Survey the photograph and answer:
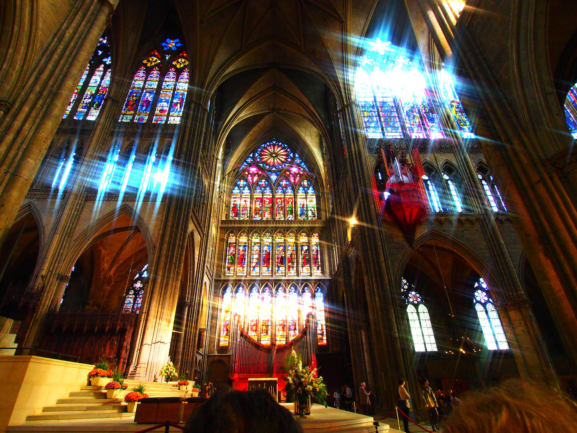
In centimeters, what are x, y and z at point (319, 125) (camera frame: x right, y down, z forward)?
(211, -627, 2267)

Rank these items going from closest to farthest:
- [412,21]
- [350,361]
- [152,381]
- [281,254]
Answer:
1. [152,381]
2. [412,21]
3. [350,361]
4. [281,254]

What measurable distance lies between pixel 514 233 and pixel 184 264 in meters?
15.1

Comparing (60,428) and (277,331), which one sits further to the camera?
(277,331)

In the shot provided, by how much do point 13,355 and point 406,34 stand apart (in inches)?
859

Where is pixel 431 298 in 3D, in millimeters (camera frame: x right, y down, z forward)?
(7766, 4433, 17906)

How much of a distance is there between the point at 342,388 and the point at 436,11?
16323 millimetres

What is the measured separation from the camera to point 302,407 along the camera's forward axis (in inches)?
255

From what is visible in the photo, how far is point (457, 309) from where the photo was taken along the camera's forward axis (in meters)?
16.9

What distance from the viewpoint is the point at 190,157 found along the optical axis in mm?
16016

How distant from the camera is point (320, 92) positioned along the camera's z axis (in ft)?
74.9

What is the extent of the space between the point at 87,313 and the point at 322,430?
12130mm

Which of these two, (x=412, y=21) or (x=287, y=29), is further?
(x=287, y=29)

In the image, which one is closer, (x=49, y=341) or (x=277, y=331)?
(x=49, y=341)

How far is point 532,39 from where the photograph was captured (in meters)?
5.98

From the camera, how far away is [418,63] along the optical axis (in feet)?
61.4

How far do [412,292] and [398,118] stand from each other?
9.39m

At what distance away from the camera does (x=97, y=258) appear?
58.6ft

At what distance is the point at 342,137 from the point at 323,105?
707 cm

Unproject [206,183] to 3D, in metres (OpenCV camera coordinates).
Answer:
(-4.88, -2.00, 19.70)

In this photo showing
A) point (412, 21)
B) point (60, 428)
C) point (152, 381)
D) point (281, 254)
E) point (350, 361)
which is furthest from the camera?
point (281, 254)

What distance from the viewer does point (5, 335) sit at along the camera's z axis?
8.12 meters

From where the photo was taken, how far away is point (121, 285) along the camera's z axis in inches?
776
